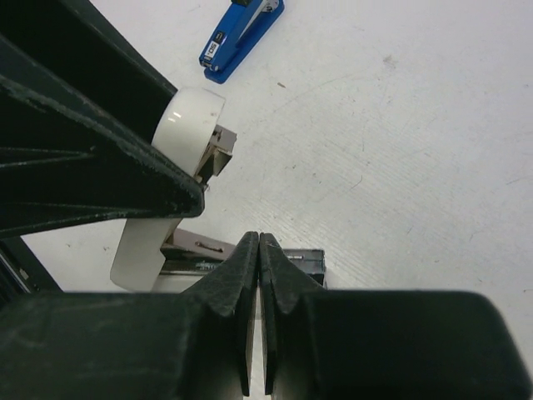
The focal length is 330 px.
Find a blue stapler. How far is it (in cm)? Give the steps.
Location: (248, 18)
Endpoints: (222, 20), (253, 46)
Span in pixels = √((253 − 222)² + (46 − 20)²) = 40 px
Real span ≈ 5.2 cm
Depth = focal length × real span / span in pixels = 330 × 5.2 / 40 = 42.9 cm
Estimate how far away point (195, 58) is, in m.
0.44
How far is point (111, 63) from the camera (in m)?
0.11
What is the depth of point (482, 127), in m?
0.33
